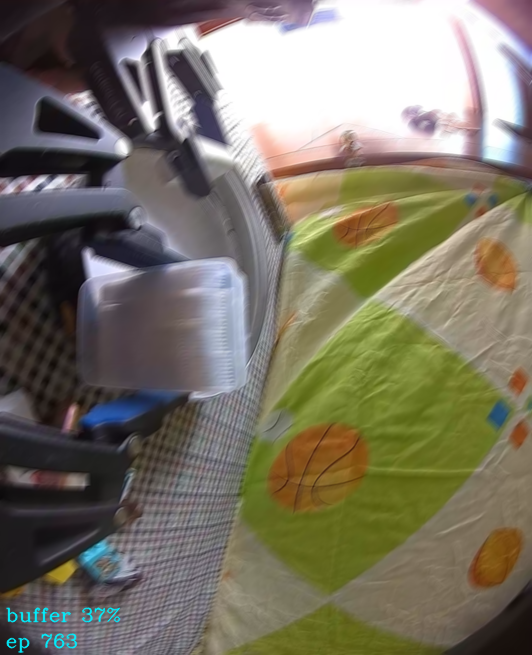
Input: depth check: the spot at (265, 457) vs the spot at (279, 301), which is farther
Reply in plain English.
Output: The spot at (279, 301).
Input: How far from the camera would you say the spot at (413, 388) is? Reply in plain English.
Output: About 32.1 centimetres from the camera.
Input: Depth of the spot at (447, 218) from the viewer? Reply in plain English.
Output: Estimated at 41.4 centimetres.
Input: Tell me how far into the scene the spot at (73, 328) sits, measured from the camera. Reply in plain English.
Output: Somewhere near 14.3 centimetres.
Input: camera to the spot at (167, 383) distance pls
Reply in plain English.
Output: I'd say 9.2 centimetres.
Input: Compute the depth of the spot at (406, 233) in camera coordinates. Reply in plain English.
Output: Roughly 44.9 centimetres from the viewpoint.
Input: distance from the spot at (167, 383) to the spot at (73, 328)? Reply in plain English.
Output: I'd say 10.6 centimetres.
